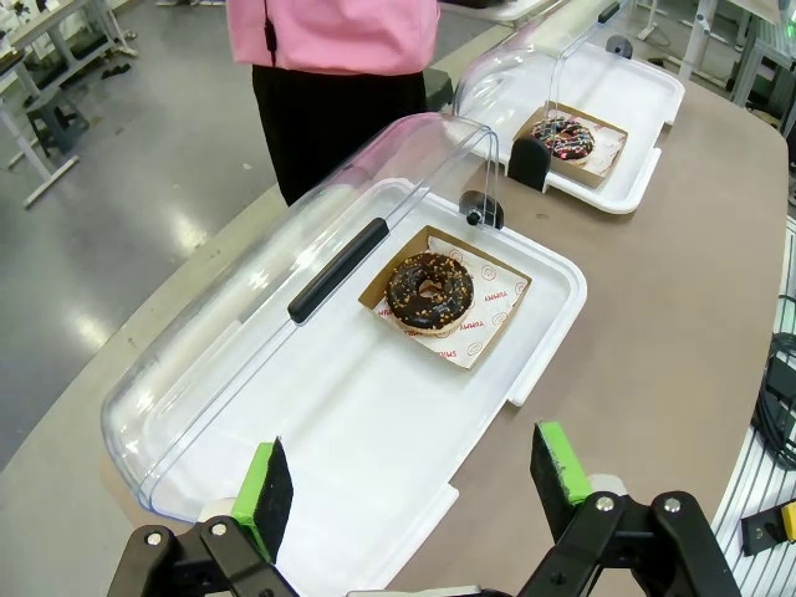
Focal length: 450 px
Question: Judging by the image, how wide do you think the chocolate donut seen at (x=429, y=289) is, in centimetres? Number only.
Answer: 8.9

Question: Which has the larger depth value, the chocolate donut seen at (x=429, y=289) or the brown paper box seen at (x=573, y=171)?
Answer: brown paper box

